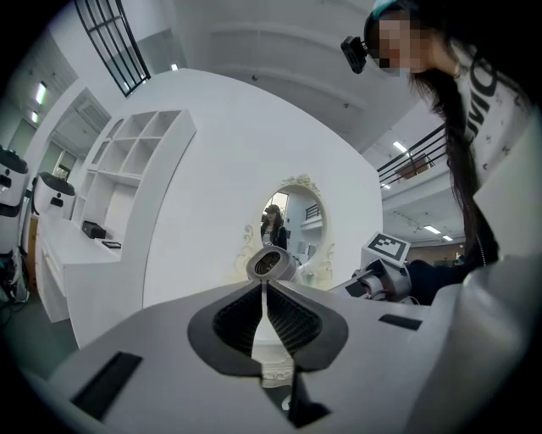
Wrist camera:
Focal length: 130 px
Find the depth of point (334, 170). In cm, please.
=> about 100.6 centimetres
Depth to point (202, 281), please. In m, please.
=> about 0.713 metres
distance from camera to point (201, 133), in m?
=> about 0.925 metres
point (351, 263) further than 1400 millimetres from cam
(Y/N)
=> N
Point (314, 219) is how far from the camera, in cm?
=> about 89.7 centimetres
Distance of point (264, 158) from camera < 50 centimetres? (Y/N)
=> N
